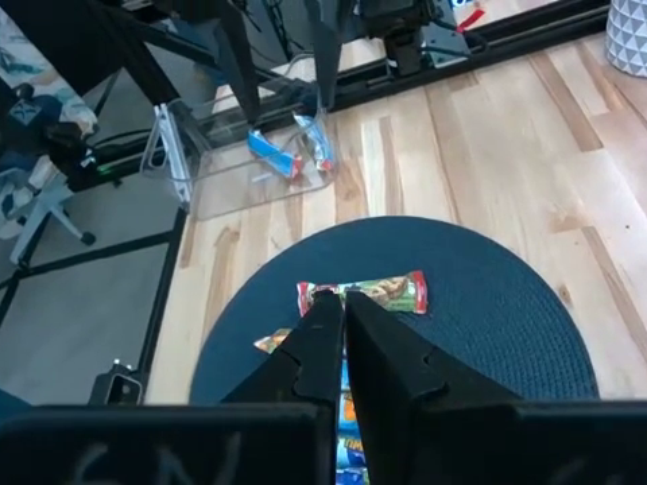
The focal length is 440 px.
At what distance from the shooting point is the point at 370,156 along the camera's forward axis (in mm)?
594

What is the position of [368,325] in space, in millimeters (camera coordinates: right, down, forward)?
(9, 16, 85)

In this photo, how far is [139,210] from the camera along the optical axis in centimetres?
214.6

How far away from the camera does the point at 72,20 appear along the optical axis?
2.898 m

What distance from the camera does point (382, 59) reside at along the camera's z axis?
0.676 m

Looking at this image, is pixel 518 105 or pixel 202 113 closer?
pixel 518 105

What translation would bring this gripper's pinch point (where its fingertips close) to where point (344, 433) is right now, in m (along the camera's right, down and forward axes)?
(0.010, 0.141, 0.257)

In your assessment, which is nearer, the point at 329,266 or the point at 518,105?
the point at 329,266

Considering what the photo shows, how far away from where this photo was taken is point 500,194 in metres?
0.488

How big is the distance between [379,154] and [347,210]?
0.100 metres

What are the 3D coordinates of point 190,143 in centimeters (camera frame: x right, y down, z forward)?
(-21.4, -15.9, 69.8)

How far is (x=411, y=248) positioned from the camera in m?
0.481

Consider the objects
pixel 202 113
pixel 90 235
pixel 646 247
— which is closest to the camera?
pixel 646 247

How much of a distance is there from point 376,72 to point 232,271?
0.377 meters

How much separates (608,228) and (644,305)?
8.2 cm

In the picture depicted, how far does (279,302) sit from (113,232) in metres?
1.893

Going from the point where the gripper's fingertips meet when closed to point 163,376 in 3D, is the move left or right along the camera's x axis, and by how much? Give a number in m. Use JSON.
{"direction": "left", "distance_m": 0.189}

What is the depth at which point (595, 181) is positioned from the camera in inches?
18.04

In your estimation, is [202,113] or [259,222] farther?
[202,113]

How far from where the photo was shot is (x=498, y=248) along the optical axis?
447 mm

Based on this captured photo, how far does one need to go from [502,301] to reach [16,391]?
1973mm

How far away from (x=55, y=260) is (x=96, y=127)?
1.166 m

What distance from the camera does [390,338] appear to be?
0.080 metres

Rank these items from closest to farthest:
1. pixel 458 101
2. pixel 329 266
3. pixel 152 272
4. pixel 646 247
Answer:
1. pixel 646 247
2. pixel 329 266
3. pixel 458 101
4. pixel 152 272

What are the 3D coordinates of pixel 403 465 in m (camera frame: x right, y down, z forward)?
(0.012, 0.034, 0.067)

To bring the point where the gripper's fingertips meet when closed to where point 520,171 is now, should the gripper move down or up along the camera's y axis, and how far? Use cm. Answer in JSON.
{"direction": "up", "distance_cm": 9.7}

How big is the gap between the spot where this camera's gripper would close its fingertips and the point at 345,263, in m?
0.390
